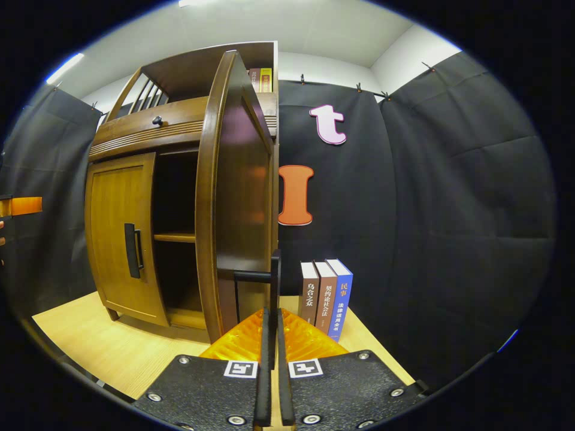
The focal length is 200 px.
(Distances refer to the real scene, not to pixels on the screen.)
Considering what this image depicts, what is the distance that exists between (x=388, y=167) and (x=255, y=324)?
41.12 inches

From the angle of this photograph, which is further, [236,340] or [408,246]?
[408,246]

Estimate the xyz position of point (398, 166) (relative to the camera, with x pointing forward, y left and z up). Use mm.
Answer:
(887, -610, 303)

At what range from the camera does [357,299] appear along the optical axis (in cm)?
90.1

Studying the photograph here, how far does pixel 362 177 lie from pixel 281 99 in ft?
2.172

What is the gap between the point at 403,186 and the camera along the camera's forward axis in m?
0.860

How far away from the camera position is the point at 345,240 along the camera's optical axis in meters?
0.901

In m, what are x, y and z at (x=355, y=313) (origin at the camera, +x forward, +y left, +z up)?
(0.898, -0.398, -0.611)

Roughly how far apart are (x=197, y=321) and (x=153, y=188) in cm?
43.2

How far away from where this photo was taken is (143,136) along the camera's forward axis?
1.102 ft

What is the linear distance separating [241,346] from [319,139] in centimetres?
99.0

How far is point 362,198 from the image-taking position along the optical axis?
90.0cm

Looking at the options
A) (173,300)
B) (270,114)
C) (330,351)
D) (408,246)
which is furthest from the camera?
(408,246)

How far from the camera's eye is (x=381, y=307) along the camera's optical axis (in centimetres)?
88.8

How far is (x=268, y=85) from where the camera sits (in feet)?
1.723

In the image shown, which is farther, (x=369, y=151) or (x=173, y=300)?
(x=369, y=151)

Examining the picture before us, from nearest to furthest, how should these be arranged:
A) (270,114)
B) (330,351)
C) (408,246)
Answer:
(330,351)
(270,114)
(408,246)

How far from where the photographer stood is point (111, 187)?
33.4 cm

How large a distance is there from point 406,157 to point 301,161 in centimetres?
56.8

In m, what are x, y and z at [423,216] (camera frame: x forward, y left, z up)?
(0.734, -0.642, -0.003)

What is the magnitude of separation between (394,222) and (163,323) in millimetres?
1085

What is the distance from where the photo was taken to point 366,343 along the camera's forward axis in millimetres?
408
